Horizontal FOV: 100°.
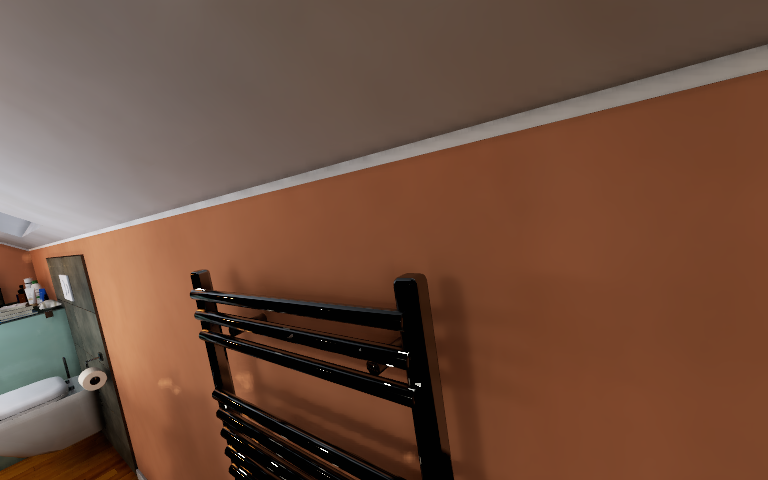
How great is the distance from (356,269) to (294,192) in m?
0.172

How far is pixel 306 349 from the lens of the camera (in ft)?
1.948

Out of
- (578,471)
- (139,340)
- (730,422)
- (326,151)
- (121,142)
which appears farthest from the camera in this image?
(139,340)

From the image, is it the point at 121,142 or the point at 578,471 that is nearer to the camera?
the point at 578,471

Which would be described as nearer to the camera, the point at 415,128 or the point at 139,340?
the point at 415,128

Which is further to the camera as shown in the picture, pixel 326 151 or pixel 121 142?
pixel 121 142

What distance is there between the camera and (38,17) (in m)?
0.324

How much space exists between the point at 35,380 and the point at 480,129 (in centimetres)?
311.6

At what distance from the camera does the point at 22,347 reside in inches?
80.67

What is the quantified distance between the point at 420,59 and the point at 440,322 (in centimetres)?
29.4

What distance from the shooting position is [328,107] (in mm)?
359

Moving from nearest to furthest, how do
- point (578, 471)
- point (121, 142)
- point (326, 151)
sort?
point (578, 471), point (326, 151), point (121, 142)

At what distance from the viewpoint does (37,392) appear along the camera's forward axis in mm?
1805

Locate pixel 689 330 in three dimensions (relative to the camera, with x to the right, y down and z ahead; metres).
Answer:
(0.251, 0.074, 0.264)

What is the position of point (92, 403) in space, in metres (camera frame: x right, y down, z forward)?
(-1.742, 0.977, 1.920)

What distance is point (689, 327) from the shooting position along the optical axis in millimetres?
263

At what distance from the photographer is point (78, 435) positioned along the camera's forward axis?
6.216 ft

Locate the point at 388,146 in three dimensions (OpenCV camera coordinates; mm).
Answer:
(6, -117, 402)

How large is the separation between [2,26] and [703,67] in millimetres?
662

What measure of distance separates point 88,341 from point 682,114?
265.6 cm

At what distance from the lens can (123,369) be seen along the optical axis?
1.519 m

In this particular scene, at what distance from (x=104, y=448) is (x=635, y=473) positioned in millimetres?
2851

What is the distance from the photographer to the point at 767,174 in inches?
8.81
